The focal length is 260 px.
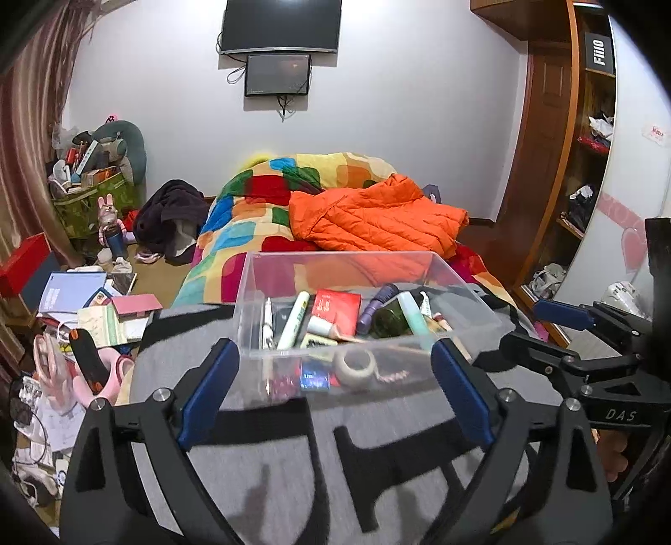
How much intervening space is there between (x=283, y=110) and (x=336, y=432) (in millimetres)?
1747

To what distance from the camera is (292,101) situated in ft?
4.593

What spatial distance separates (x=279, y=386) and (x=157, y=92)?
6.330 feet

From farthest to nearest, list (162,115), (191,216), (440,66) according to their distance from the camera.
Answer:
1. (440,66)
2. (162,115)
3. (191,216)

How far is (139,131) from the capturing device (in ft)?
3.868

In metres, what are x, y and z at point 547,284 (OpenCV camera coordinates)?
(1.293, 0.082, 1.184)

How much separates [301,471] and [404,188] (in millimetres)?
758

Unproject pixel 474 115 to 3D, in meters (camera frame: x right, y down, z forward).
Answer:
(1.159, -1.293, 1.629)

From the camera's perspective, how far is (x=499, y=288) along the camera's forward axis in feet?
2.020

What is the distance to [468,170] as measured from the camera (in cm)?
193.9

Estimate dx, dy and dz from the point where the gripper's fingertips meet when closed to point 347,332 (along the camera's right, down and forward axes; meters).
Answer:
(0.013, 0.034, 0.152)

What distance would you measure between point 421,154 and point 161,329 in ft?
6.634

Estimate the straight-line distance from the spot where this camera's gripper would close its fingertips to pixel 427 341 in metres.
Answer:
0.113

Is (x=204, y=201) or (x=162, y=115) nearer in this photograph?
(x=204, y=201)

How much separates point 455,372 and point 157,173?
200.9 cm

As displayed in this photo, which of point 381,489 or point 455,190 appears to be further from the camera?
point 455,190

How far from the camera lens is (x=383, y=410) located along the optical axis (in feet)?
0.705

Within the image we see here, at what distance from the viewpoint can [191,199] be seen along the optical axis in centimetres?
86.4

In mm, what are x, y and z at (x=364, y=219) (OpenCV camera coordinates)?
(72, -131, 645)

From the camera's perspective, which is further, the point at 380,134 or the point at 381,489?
the point at 380,134

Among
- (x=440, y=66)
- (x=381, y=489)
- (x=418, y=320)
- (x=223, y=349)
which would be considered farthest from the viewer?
(x=440, y=66)

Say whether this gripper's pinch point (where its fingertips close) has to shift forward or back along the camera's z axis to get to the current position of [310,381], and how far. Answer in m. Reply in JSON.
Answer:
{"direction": "forward", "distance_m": 0.079}

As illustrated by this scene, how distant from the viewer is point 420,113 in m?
1.584

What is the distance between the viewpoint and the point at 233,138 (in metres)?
1.455

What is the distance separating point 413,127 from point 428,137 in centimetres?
15.8

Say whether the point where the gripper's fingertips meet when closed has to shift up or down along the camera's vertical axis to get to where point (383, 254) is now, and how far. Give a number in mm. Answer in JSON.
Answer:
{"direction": "up", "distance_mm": 57}

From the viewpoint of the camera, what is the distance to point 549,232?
111.7cm
